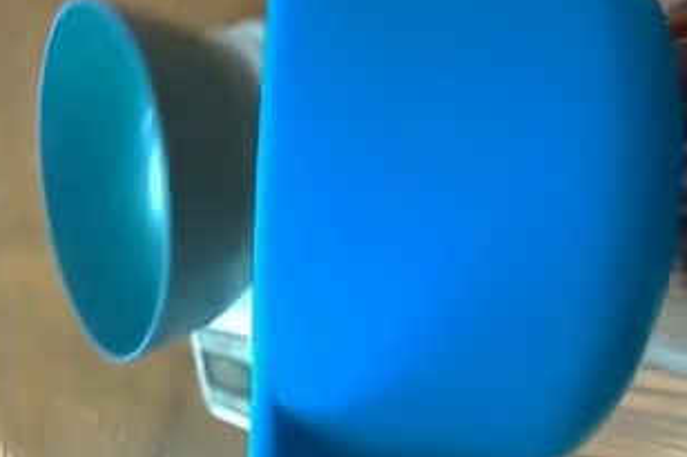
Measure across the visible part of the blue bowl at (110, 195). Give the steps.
Real size: about 13.8 cm
Opposite edges: (148, 16), (148, 351)
Apparent size = 351 - 16 = 335 px
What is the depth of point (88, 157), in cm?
41.1
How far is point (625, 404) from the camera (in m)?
0.242
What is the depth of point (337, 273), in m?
0.084
